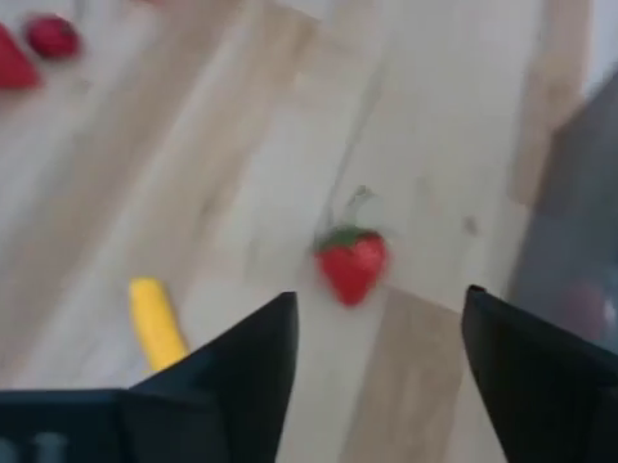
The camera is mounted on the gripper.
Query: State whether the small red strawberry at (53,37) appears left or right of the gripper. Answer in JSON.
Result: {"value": "left"}
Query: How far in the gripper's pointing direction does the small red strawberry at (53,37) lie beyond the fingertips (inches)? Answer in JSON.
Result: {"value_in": 5.0}
